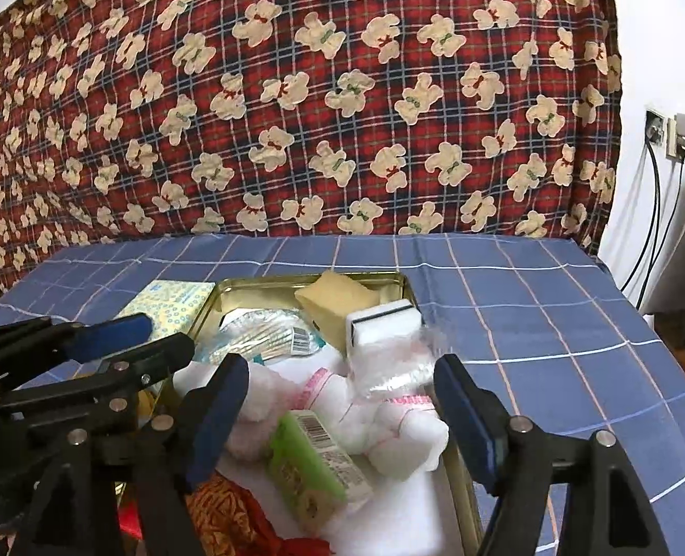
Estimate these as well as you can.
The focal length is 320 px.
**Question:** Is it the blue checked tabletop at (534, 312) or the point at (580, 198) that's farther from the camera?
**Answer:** The point at (580, 198).

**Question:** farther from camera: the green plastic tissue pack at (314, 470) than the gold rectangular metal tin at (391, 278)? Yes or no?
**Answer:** No.

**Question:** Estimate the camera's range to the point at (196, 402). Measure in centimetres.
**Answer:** 8.1 cm.

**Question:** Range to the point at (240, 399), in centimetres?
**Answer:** 10.2 cm.

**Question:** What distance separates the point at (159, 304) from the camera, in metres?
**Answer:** 0.278 m.

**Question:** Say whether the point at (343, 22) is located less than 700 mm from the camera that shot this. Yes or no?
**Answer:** Yes.

